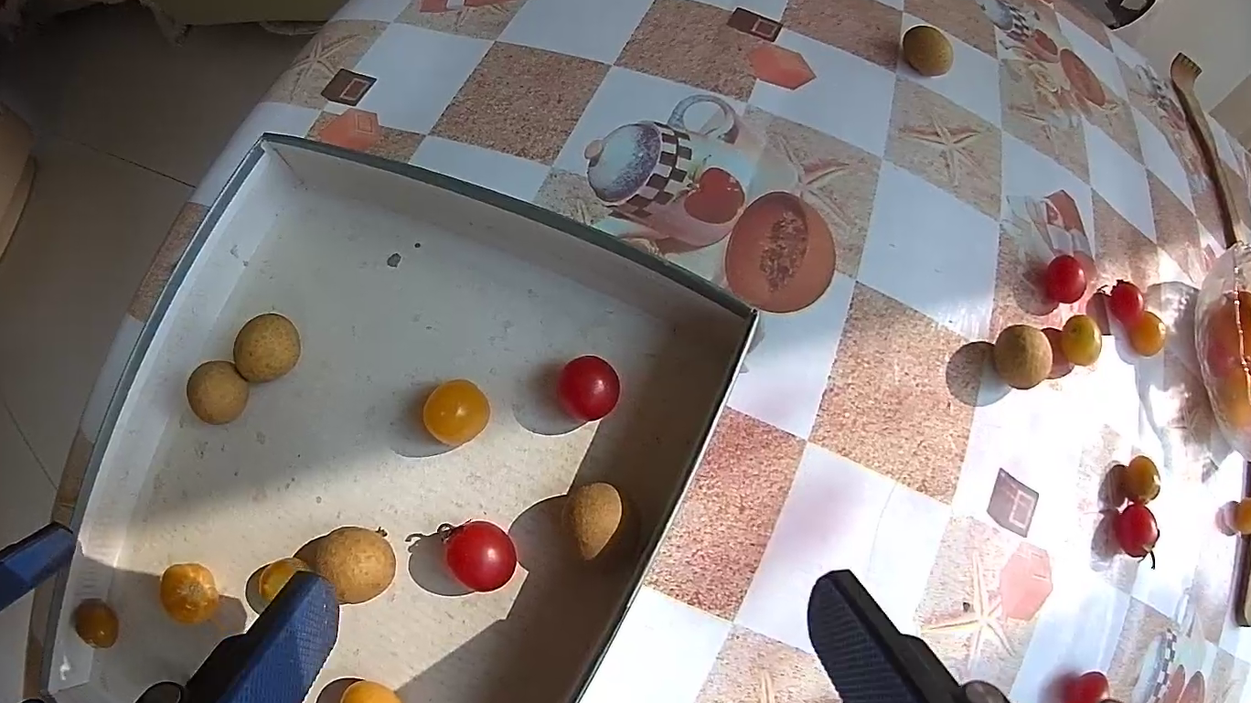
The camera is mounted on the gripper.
Is this statement false or true: the small tan fruit located at (1024, 351) is not to the right of the tan round fruit located at (267, 343)?

False

To get the small tan fruit located at (1024, 351) sliding toward the tan round fruit located at (267, 343), which side of it do I hit, left or right, camera view?

Right

